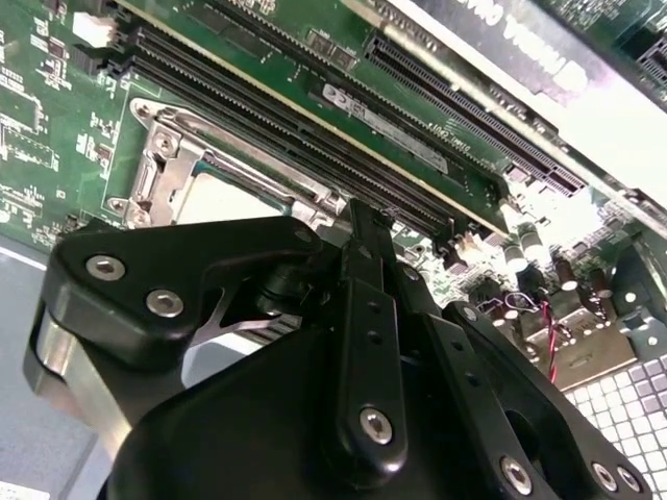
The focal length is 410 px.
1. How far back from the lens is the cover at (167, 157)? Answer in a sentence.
From the lens, the cover at (167, 157) is about 0.161 meters away.
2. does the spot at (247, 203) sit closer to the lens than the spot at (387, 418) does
no
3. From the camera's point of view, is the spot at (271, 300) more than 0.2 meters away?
no
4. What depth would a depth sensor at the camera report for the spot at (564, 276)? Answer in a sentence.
The spot at (564, 276) is at a depth of 0.174 meters.
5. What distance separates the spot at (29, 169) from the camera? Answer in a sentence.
From the viewpoint of this photo, the spot at (29, 169) is 0.183 meters away.
